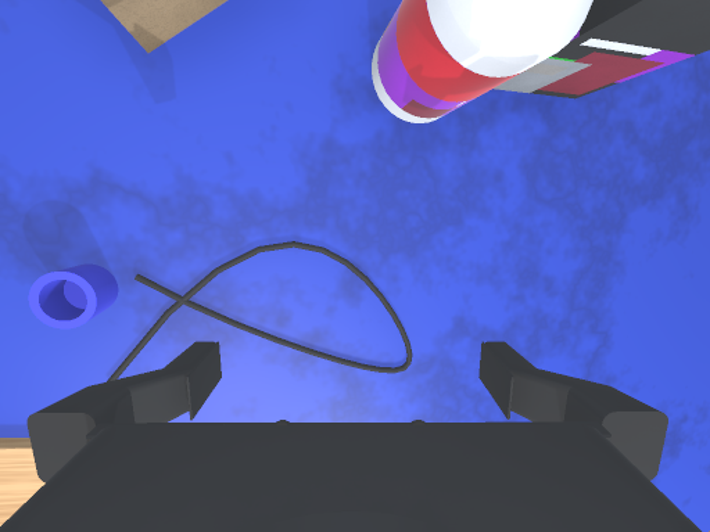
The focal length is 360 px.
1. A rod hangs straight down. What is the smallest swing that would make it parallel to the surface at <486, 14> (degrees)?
32
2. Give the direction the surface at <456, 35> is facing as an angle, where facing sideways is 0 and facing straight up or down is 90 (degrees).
1
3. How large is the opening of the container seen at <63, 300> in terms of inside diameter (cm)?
2
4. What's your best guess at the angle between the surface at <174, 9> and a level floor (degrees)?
90
